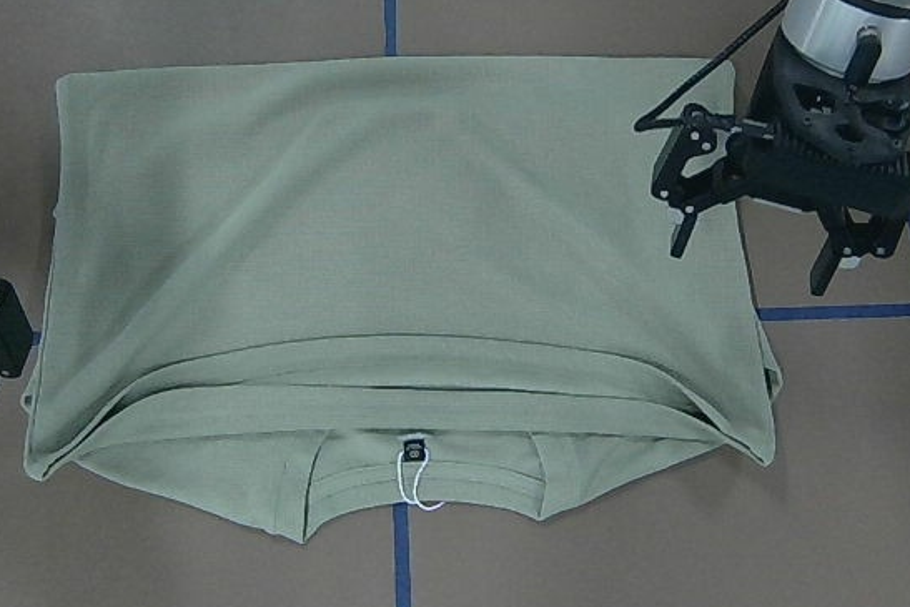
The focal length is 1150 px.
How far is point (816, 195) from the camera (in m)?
0.676
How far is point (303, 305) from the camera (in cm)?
82.8
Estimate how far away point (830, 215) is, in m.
0.685
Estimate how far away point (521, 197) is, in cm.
86.1
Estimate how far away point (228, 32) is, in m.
0.931
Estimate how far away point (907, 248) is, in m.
0.879
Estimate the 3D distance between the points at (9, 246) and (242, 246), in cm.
17.5
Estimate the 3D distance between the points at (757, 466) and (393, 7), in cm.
45.8
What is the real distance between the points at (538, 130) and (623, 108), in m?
0.068
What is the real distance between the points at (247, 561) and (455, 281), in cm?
23.7
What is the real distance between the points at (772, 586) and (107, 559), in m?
0.444
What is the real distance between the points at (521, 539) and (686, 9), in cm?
45.1
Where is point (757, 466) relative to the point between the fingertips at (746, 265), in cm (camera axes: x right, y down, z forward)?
2.1, 14.4, 5.3
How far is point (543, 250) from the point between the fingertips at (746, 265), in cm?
16.5
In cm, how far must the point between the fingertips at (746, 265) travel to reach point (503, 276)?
18.4
